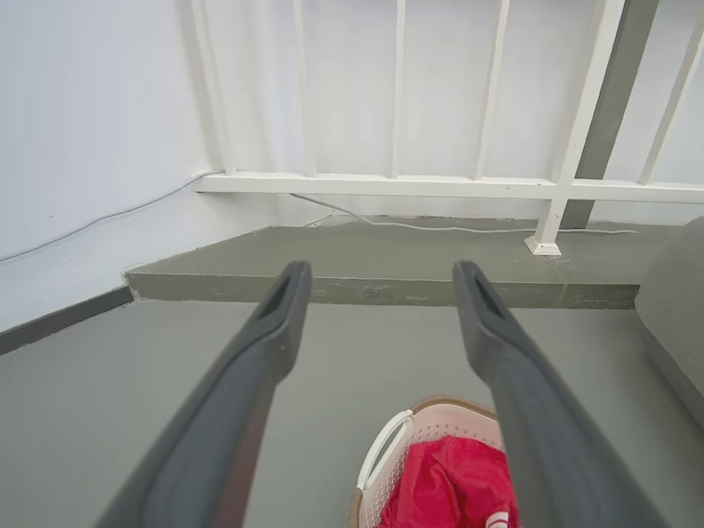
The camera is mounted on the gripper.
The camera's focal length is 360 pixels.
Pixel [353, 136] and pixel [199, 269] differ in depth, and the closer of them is pixel [199, 269].
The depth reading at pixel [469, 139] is 998 mm.
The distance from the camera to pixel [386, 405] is 629 mm.
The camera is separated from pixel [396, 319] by 806 mm.
